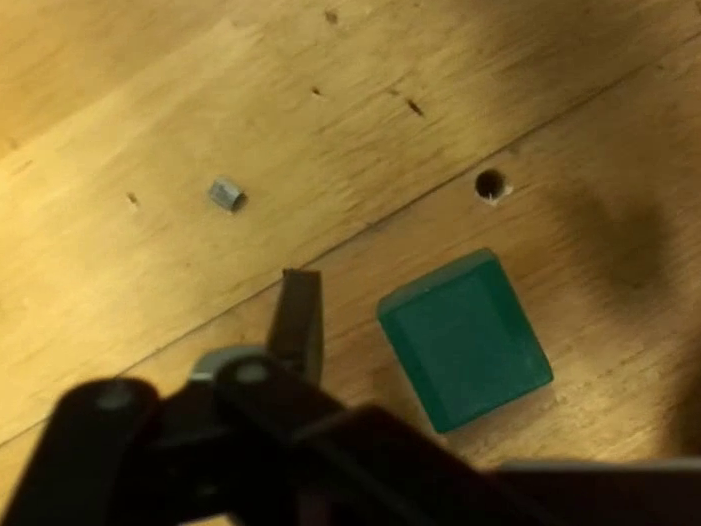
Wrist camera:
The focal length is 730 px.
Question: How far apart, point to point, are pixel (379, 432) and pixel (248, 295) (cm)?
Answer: approximately 14.7 centimeters

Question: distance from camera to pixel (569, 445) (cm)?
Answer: approximately 22.8 centimeters

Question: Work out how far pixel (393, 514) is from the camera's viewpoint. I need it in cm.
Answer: approximately 8.0 centimeters

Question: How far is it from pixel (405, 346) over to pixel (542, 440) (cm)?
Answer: approximately 5.7 centimeters

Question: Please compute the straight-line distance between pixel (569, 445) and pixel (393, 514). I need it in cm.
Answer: approximately 16.5 centimeters

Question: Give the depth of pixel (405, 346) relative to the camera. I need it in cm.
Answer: approximately 21.3 centimeters

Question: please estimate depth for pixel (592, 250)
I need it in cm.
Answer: approximately 22.4 centimeters

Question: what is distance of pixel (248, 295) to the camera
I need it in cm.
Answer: approximately 23.4 centimeters

